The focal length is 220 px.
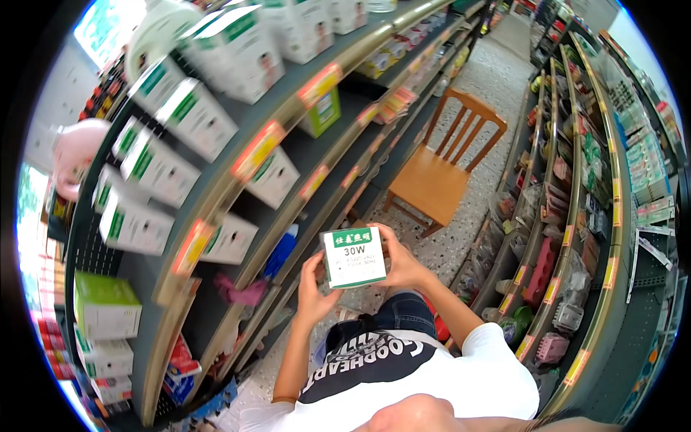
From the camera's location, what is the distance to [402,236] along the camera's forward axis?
1.510 meters

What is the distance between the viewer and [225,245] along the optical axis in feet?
1.307

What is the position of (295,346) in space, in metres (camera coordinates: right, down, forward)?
(-0.123, 0.260, 0.387)

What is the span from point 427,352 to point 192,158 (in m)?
0.449

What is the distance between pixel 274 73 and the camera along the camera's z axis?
296mm

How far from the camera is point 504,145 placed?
1.664m

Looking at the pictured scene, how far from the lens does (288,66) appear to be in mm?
323

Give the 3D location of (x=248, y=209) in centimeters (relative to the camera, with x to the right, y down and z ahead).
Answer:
(-26.7, -2.4, 50.5)

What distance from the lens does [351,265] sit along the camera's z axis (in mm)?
391

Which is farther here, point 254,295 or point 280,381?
point 254,295

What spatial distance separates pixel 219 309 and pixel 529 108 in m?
2.942

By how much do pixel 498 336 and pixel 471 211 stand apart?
1.412 m

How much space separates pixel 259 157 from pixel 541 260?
110.5 cm

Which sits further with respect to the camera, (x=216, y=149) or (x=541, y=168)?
(x=541, y=168)

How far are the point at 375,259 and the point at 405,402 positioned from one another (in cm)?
32.9

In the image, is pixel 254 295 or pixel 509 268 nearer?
pixel 254 295

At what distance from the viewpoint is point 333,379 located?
10.43 inches

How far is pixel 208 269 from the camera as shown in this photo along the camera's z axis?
1.682ft

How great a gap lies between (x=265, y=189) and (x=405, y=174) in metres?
0.853

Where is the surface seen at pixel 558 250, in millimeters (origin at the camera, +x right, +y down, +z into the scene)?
(916, 142, 677)

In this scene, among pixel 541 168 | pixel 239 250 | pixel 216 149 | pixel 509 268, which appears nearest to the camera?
pixel 216 149

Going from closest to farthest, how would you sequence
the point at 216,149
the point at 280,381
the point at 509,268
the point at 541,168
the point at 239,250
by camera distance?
the point at 216,149 → the point at 280,381 → the point at 239,250 → the point at 509,268 → the point at 541,168

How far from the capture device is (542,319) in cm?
47.5
